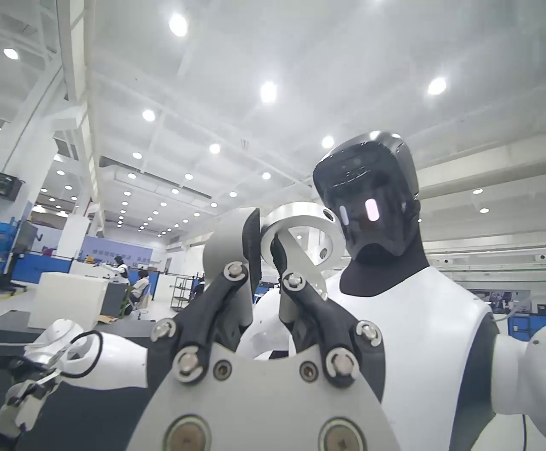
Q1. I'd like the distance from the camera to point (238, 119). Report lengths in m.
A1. 4.8 m

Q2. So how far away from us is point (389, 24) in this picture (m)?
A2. 2.9 m

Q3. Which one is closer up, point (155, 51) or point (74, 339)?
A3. point (74, 339)

